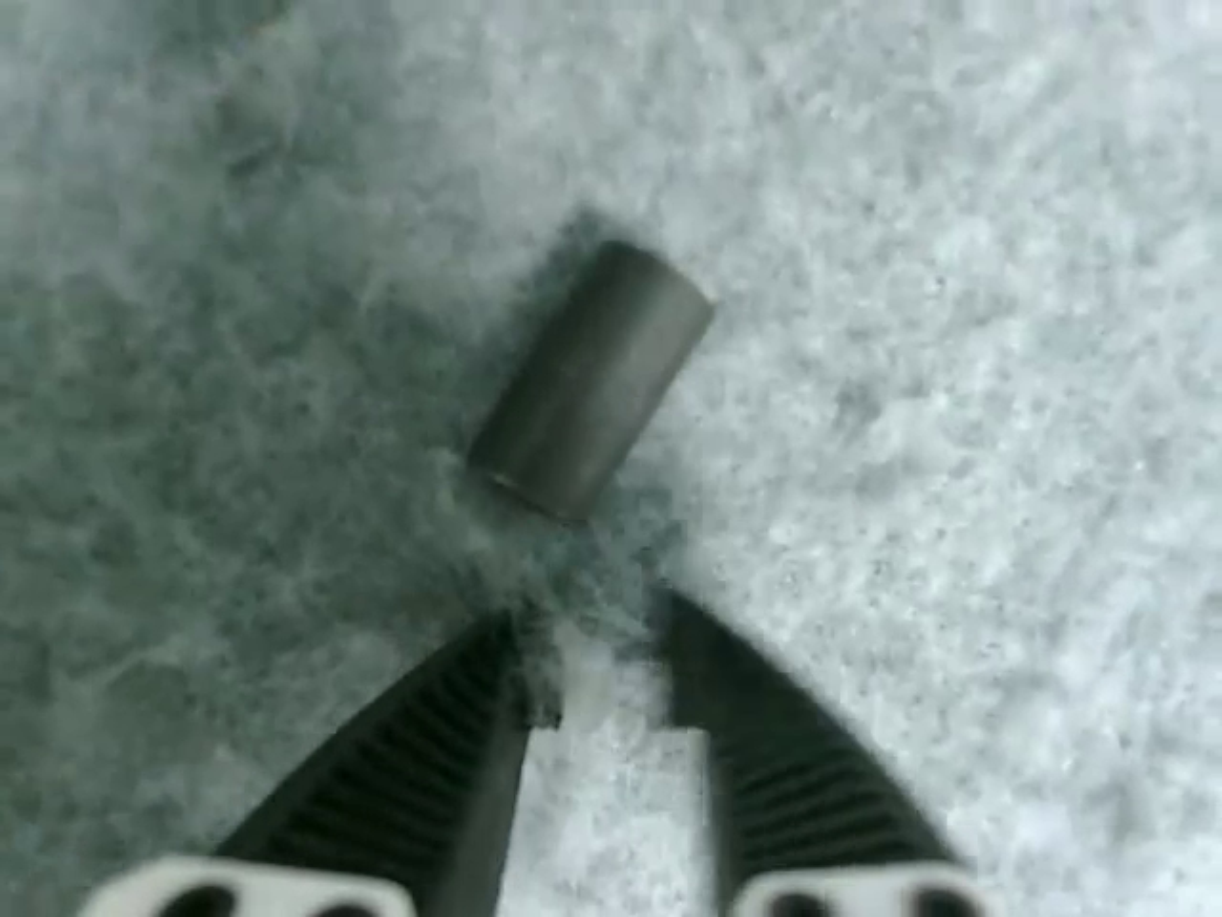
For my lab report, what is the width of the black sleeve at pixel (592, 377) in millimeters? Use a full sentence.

The black sleeve at pixel (592, 377) measures 18 millimetres across.

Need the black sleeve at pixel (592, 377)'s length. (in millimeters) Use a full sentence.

The length of the black sleeve at pixel (592, 377) is about 35 millimetres.

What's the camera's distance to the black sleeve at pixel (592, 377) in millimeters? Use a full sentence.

Judging by eye, the black sleeve at pixel (592, 377) is 108 millimetres from the camera.

